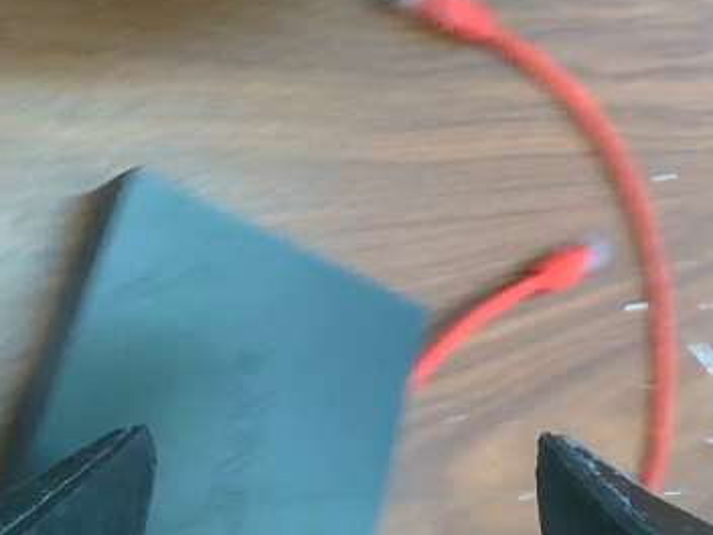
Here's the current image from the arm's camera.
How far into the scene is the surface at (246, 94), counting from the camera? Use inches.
9.7 in

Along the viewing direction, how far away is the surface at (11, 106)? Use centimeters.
20.4 cm

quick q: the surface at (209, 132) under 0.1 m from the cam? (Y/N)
N

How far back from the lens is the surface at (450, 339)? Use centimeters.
26.9 cm

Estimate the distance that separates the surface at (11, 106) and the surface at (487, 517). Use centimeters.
20.4 cm

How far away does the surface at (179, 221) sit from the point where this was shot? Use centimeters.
20.0 cm

